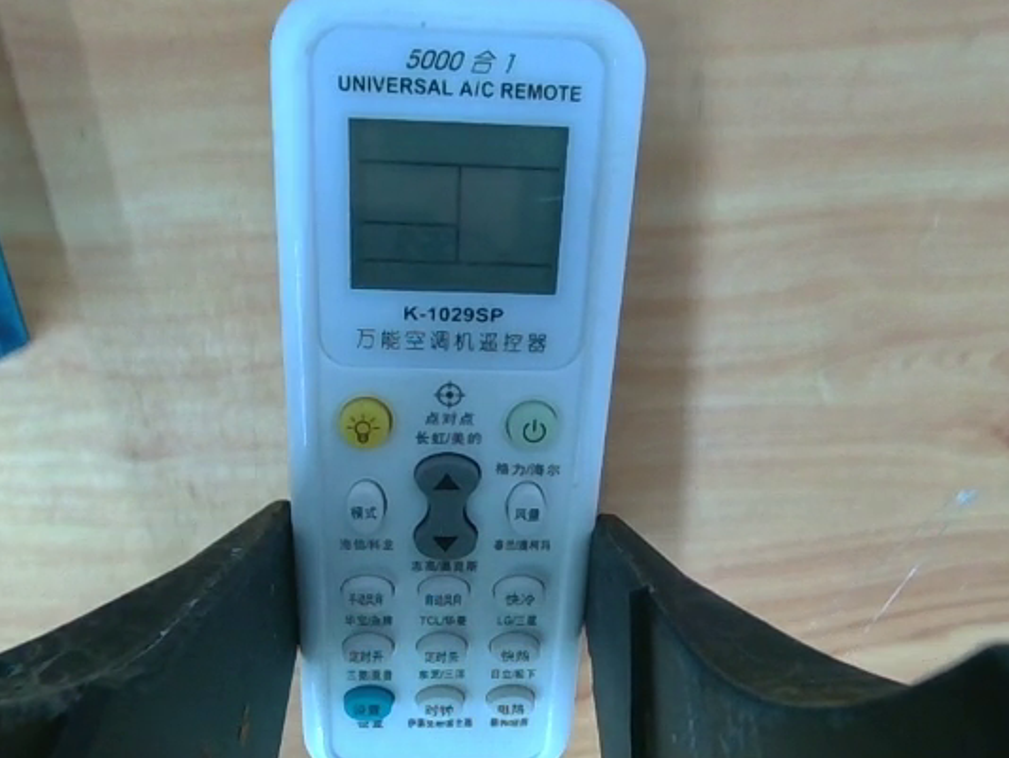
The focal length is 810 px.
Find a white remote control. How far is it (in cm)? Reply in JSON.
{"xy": [458, 93], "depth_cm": 10.3}
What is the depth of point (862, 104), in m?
0.124
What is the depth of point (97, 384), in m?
0.148
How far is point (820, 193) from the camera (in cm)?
12.9
